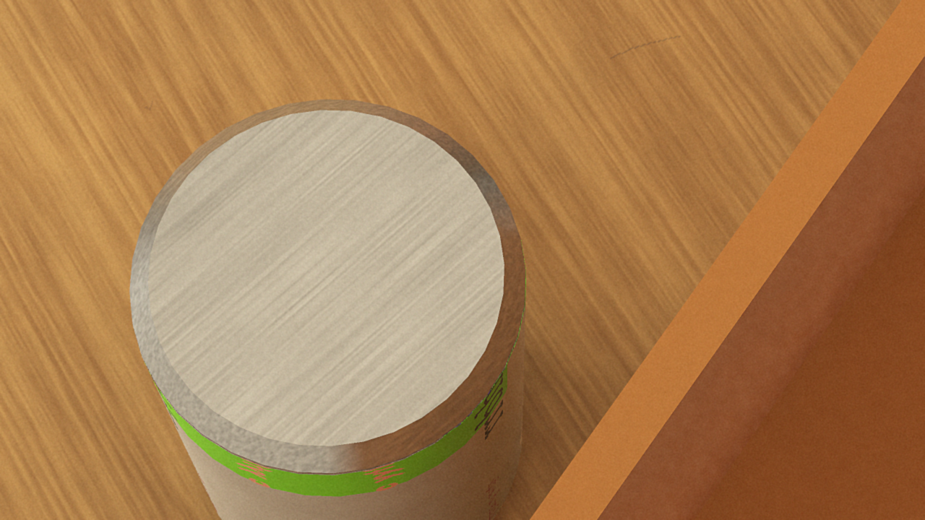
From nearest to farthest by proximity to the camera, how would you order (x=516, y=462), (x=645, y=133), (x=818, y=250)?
(x=818, y=250), (x=516, y=462), (x=645, y=133)

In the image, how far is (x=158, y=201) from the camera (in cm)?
44.7

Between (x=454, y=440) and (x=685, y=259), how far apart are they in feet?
0.430

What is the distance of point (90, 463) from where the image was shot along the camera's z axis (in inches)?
21.31

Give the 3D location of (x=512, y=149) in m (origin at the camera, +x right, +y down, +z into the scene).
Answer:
(0.012, -0.026, 0.566)

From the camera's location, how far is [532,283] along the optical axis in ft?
1.818

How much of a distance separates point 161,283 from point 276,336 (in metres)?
0.024

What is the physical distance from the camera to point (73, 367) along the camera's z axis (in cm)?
54.9

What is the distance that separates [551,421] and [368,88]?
0.308 ft

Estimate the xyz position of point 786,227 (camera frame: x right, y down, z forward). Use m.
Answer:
(0.051, -0.005, 0.377)

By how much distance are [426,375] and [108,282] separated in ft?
0.481

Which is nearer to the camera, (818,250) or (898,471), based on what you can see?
(818,250)

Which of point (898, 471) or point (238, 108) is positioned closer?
point (898, 471)

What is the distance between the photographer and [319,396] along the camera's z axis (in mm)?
431

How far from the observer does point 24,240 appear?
560mm

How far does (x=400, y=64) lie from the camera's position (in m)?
0.574

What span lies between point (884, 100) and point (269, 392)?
0.407 feet

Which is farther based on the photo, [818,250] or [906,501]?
[906,501]

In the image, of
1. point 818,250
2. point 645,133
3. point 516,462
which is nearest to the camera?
point 818,250

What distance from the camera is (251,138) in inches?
17.65

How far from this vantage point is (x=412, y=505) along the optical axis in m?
0.466

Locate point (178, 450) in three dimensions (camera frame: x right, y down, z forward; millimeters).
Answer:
(-65, 43, 542)

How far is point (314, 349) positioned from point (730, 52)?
0.589 feet
